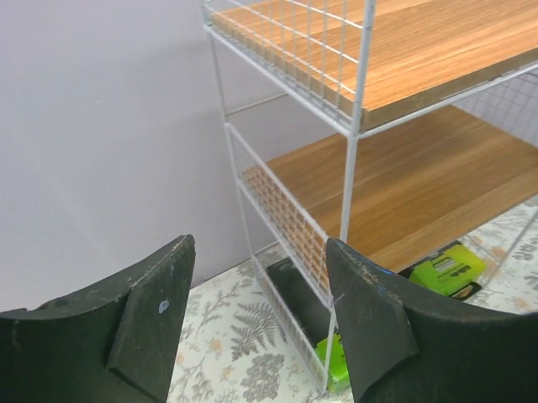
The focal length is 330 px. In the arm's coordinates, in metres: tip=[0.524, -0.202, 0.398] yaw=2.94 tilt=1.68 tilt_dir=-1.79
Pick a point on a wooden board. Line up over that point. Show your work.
Wooden board: at (435, 48)
Where the gripper would land: (274, 356)
Gap right in the picture ≈ 0.102 m
Gap up in the picture ≈ 0.095 m
Picture right, in the arm's axes = (cos(yaw), sin(yaw)) = (cos(2.94), sin(2.94)) = (-0.980, 0.200)
Picture up, in the arm's axes = (-sin(yaw), cos(yaw)) = (-0.200, -0.980)
Move = gap right × picture right + gap up × picture up = 0.102 × (-0.980, 0.200) + 0.095 × (-0.200, -0.980) = (-0.119, -0.073) m
Target = tip + move = (0.524, -0.202) + (-0.119, -0.073) = (0.405, -0.275) m
Length of the move = √((-0.119)² + (-0.073)²) = 0.140 m
Lined up before the move (within 0.02 m)? 0.140 ≥ 0.02, so no
